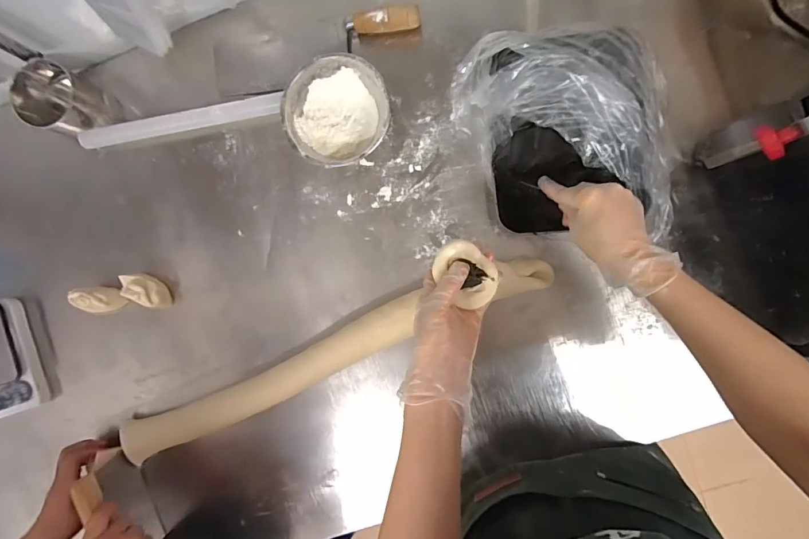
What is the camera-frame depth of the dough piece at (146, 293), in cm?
61.8
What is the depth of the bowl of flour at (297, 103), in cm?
57.4
